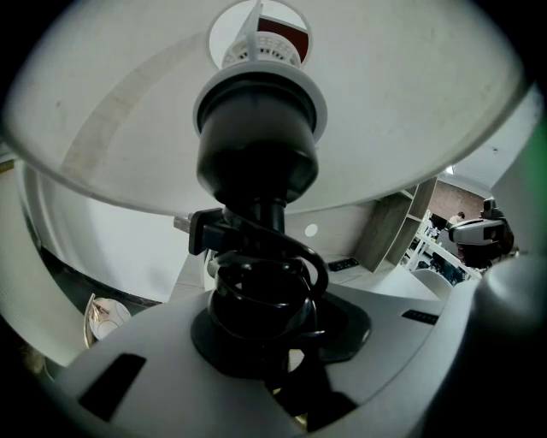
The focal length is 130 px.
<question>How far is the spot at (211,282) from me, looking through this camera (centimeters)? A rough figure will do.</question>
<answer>21 centimeters</answer>
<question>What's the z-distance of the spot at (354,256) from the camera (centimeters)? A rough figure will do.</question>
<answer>55 centimeters</answer>
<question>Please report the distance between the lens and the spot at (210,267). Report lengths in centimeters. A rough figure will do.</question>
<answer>23 centimeters</answer>
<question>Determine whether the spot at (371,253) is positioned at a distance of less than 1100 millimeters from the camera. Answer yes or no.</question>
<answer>yes</answer>
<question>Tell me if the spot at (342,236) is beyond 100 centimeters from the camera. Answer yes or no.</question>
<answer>no</answer>
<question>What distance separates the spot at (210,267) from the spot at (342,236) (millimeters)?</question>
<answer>473 millimeters</answer>
